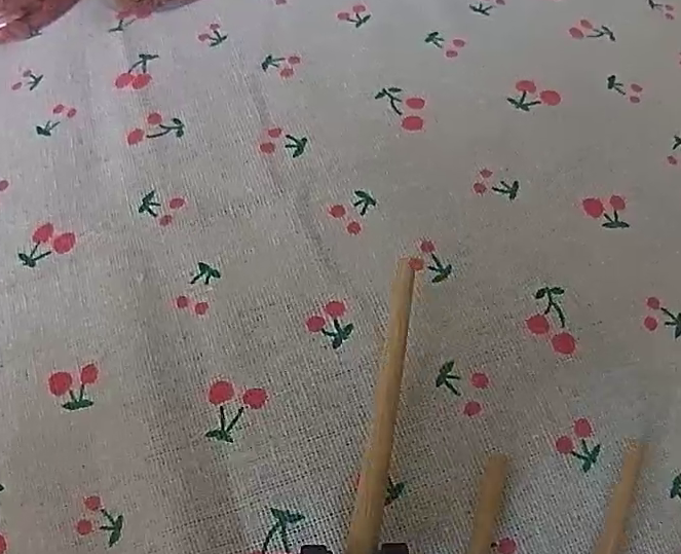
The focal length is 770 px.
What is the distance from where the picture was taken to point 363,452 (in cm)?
13.8

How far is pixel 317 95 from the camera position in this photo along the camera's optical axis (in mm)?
189

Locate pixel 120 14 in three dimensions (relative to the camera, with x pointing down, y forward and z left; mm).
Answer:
(-102, 214, 81)

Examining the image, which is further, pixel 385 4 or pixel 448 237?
pixel 385 4

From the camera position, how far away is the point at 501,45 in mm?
199

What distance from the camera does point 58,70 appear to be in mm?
201

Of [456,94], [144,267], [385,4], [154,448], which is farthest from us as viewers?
[385,4]

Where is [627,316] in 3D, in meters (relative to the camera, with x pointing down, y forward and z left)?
(0.008, 0.152, -0.074)

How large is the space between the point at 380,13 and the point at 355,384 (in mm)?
133

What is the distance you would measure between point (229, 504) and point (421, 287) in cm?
7.0

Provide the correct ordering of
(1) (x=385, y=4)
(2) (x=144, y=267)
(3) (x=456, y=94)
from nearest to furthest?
1. (2) (x=144, y=267)
2. (3) (x=456, y=94)
3. (1) (x=385, y=4)

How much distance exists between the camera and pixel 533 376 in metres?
0.146

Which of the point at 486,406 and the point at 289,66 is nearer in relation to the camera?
the point at 486,406

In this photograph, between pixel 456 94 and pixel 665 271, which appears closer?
pixel 665 271

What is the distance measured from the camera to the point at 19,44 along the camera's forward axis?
21.1 centimetres

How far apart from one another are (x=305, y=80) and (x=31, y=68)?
0.103m

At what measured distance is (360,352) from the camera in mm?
150

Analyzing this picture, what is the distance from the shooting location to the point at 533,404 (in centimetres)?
14.2

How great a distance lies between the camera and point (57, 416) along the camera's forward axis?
14.4 cm

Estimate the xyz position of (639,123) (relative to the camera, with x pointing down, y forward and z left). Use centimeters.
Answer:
(-5.3, 18.4, -9.4)

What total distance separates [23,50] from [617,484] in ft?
0.796

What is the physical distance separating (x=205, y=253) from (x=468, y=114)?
0.286ft

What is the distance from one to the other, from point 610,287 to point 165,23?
0.171 meters
